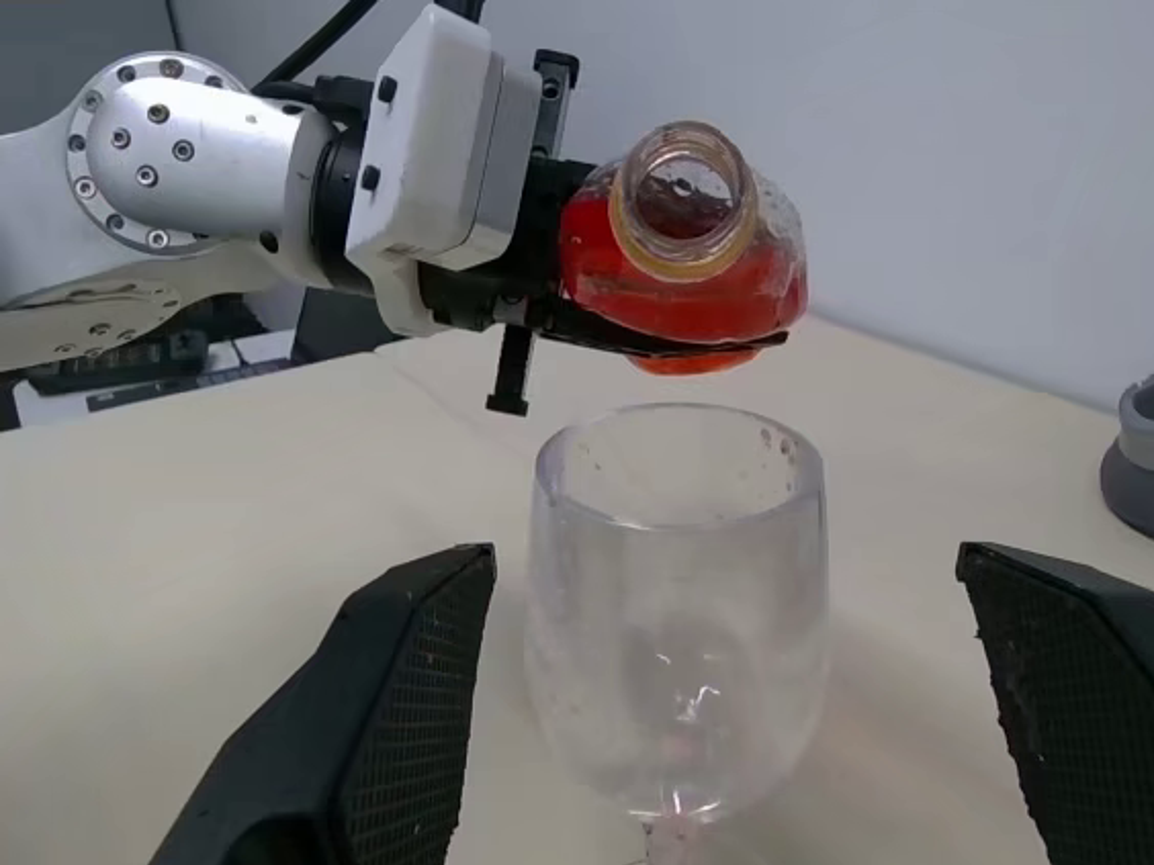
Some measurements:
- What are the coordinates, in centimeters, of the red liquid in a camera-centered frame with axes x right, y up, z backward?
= 2.4, 4.5, -18.7
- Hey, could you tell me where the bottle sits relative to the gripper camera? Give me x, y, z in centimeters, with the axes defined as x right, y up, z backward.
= 0.6, 5.5, -17.6
